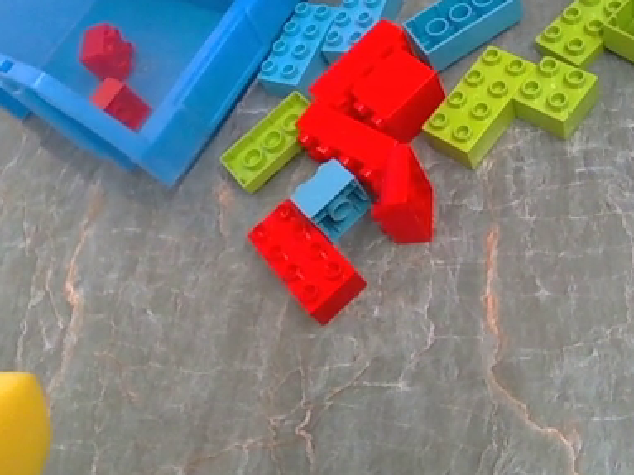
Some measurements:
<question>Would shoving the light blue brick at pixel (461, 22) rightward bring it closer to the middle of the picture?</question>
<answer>No.</answer>
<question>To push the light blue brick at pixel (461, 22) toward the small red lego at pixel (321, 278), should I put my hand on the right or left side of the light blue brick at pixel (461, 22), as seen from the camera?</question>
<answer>Right.</answer>
